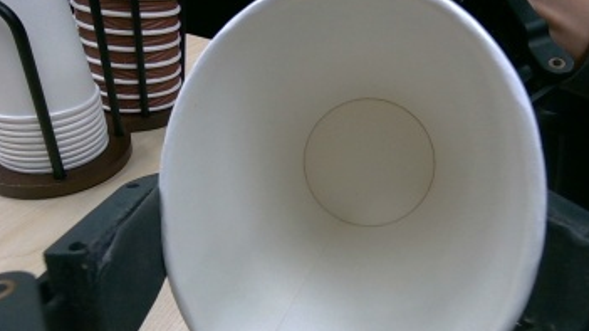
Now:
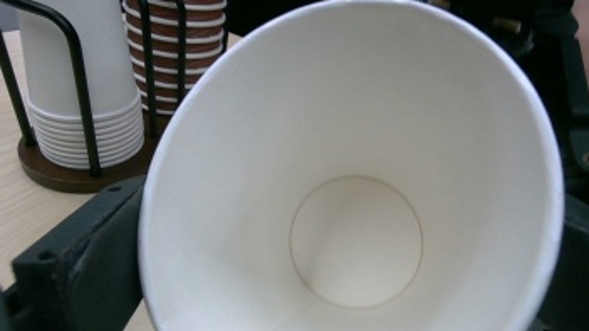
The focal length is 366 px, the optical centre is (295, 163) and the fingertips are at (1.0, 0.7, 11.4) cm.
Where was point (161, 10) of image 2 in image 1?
[112, 3]
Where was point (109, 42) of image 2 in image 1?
[59, 34]
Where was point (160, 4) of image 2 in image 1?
out of view
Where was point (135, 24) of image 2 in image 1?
[85, 20]
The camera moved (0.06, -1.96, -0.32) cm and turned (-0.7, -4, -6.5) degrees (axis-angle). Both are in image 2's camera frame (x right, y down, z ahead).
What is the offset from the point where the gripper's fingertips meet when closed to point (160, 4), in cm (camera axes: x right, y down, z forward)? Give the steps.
Match in image 1: out of view, so can't triangulate
Depth by eye ≈ 28.5 cm
Right of the camera = (x − centre x) × depth / focal length = (160 − 295) × 28.5 / 366 = -10.5 cm
Down from the camera = (y − centre y) × depth / focal length = (4 − 163) × 28.5 / 366 = -12.4 cm
From the fingertips = (right, down, depth) − fingertips = (-10.5, -12.4, 28.5) − (1.0, 0.7, 11.4) = (-11.5, -13.1, 17.1) cm
Between the fingers? no
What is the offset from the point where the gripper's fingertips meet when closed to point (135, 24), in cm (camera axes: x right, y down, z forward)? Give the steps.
Match in image 1: (85, 20)
Lens distortion: small
Corrected for the turn = (85, 20) rotated by (0.7, 4, 6.5) degrees = (134, -1)
Shift in y = -1 − 24 = -25 px
Pixels from centre = -1 − 163 = -164 px
Depth = (focal length × move down − pixels from centre × move ahead) / shift = (366 × (-1.96) − (-164) × (-0.32)) / (-25) = (-717.36 − 52.48) / (-25) = -769.84 / (-25) = 30.8 cm
Right of the camera ≈ -13.6 cm
Down from the camera ≈ -11.8 cm
From the fingertips = (right, down, depth) − fingertips = (-13.6, -11.8, 30.8) − (1.0, 0.7, 11.4) = (-14.6, -12.5, 19.4) cm
Between the fingers? no
